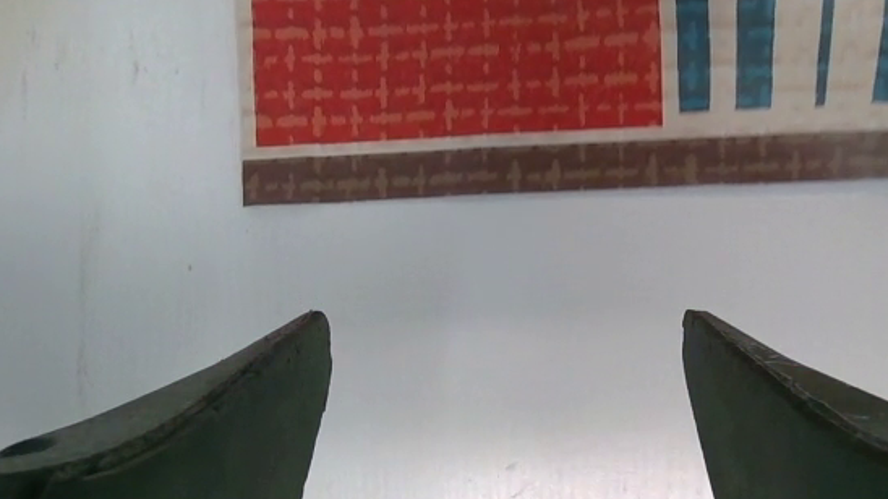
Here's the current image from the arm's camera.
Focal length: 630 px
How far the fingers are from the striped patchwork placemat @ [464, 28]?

About 0.137 m

